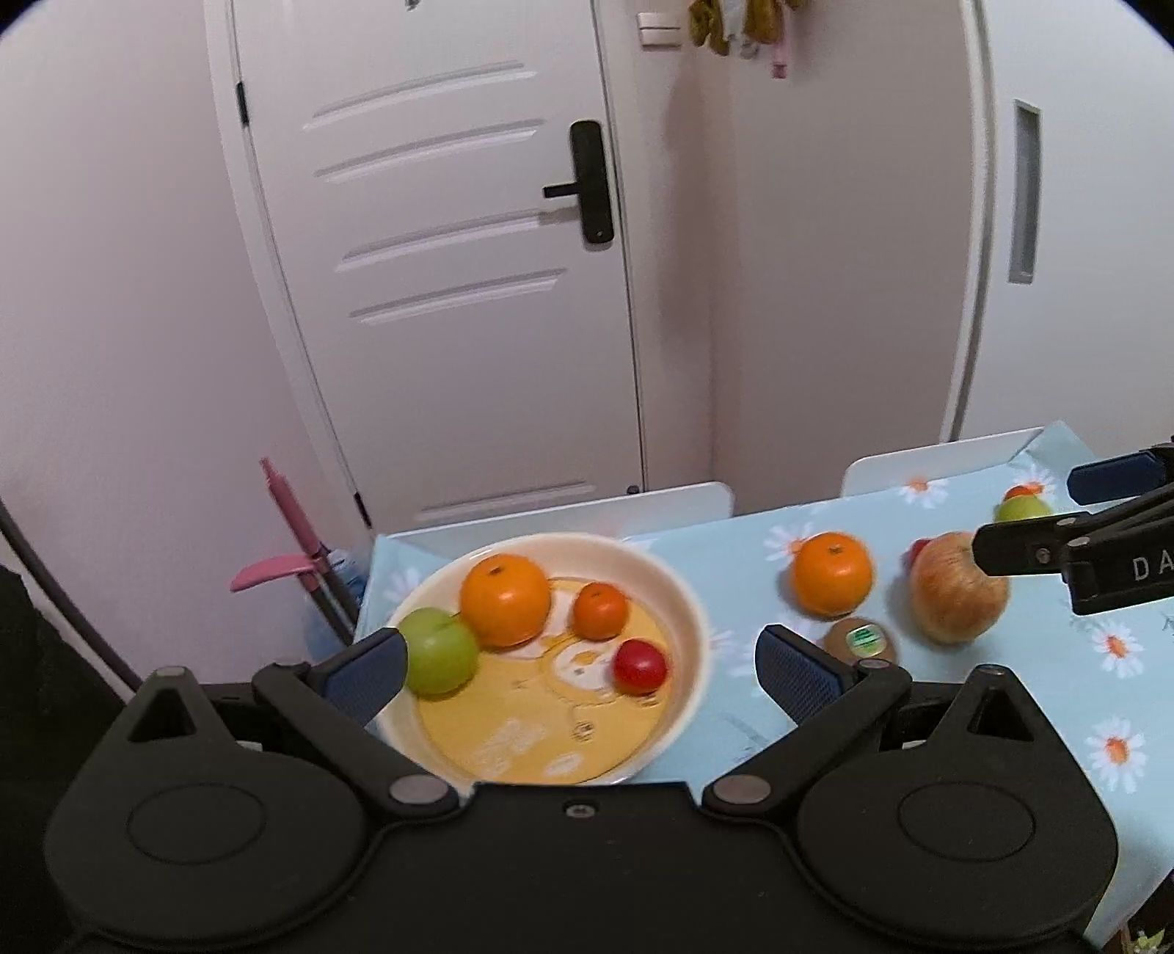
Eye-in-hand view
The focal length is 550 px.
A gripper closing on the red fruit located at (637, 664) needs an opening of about 3.1 cm.
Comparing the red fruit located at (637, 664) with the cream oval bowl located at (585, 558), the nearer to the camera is the red fruit.
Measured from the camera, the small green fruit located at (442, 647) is 30.1 cm away.
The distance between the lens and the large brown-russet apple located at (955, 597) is 27.3 cm.
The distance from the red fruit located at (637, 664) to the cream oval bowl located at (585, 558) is 10.6 cm.
